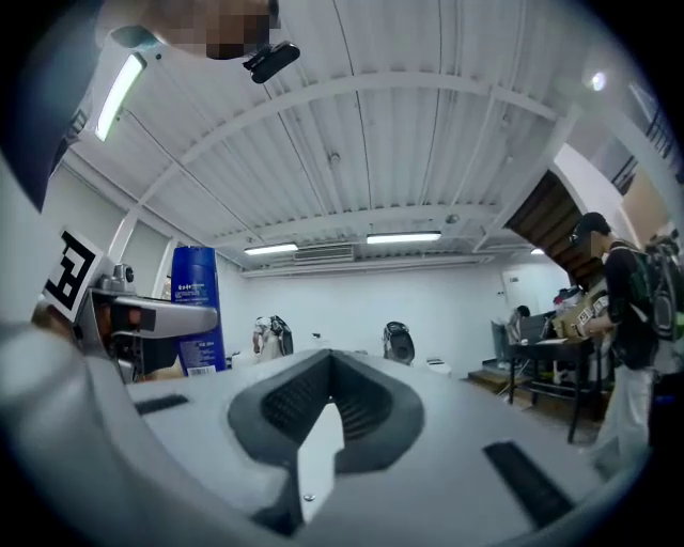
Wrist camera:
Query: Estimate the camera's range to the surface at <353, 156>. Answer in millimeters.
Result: 1508 millimeters
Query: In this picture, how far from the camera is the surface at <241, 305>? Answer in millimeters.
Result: 3943 millimeters
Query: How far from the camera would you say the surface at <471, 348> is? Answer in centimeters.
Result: 255.0 centimeters
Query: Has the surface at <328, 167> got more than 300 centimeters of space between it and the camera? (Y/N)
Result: N
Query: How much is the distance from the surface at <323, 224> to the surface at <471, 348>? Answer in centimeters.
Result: 377.6 centimeters
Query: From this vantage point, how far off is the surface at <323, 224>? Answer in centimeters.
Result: 240.8 centimeters
